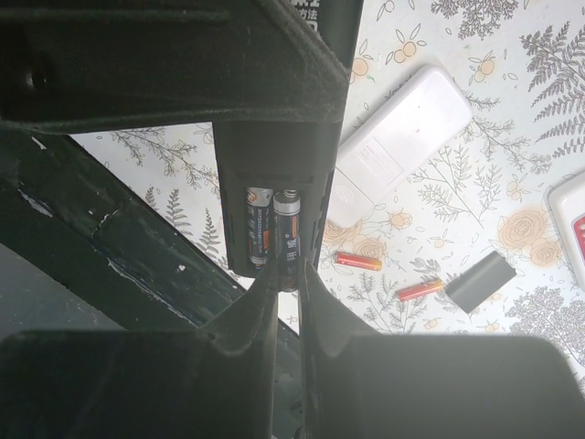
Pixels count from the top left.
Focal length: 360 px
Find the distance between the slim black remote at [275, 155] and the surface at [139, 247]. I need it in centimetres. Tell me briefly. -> About 24.9 cm.
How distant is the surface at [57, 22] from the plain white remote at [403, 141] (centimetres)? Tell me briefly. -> My estimate is 23.1 cm.
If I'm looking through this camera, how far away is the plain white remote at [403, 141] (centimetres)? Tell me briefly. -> It's roughly 26.4 cm from the lens.
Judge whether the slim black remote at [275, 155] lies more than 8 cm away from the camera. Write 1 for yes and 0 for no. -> 1
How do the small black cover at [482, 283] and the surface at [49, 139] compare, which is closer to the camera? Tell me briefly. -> That's the surface at [49, 139].
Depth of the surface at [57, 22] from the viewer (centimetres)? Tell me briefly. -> That's 7.4 cm.
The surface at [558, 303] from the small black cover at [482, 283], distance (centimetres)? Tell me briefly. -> I'd say 10.2 cm.
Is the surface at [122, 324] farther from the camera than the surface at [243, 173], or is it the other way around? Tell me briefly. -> I'd go with the surface at [122, 324].
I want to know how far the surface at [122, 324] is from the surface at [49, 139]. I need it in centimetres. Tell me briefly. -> About 18.7 cm, straight-line.
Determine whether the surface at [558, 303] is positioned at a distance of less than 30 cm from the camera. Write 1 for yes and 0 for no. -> 0
